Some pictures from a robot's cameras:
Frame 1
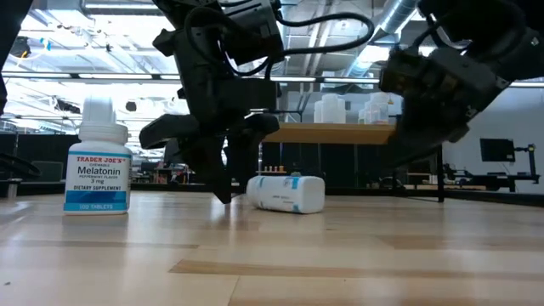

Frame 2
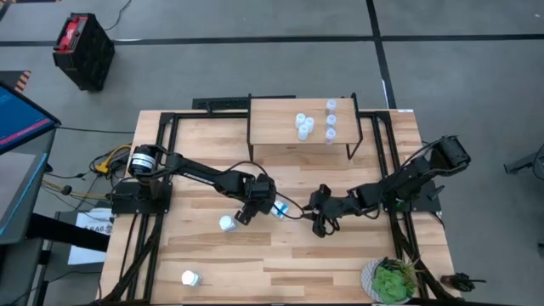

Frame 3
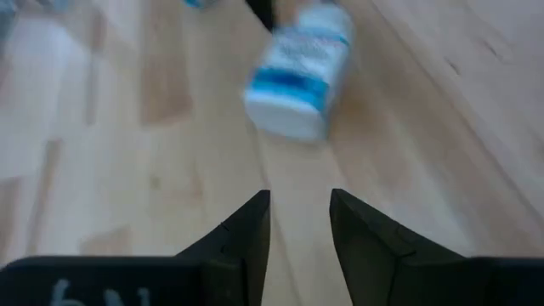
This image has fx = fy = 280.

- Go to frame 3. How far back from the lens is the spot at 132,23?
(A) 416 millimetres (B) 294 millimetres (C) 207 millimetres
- B
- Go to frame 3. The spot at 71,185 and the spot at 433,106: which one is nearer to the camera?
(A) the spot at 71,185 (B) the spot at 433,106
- B
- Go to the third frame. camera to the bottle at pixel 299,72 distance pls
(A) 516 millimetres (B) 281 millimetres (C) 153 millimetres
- C
